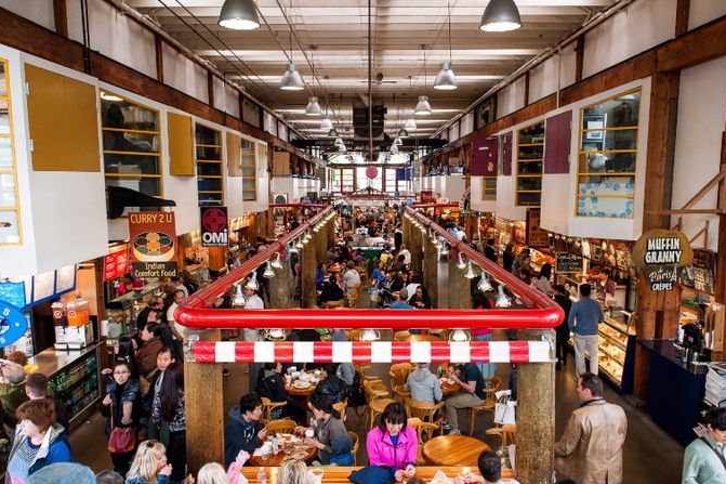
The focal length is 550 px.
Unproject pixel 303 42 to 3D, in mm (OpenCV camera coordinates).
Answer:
(-1302, -4354, 12111)

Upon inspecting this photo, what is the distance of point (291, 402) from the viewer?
25.2ft

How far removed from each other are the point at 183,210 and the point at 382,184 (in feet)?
131

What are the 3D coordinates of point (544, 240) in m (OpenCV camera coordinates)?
(4.75, -0.02, 14.31)

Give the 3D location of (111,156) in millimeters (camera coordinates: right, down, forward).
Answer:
(-4143, -1408, 9100)

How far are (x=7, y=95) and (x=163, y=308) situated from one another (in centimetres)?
472

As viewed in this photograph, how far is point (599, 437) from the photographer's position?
15.3 ft

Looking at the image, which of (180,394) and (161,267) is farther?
(161,267)

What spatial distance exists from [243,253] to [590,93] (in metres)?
11.3

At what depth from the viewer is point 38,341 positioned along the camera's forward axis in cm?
823

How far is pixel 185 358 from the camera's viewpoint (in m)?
4.37

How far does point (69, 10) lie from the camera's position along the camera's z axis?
25.3 feet

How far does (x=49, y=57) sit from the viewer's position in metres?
7.05

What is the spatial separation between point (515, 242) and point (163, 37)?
11.6m

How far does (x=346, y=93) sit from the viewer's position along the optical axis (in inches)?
776

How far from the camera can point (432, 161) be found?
33.7 meters

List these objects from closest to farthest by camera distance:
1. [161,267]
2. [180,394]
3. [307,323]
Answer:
[307,323] < [180,394] < [161,267]

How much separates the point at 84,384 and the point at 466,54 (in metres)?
10.7

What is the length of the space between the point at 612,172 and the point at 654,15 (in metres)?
2.31

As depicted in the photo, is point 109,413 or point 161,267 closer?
point 109,413

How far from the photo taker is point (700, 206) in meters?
7.30

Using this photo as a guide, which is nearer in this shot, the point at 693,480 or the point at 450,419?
the point at 693,480

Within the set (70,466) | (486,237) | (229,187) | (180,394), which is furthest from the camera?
(486,237)
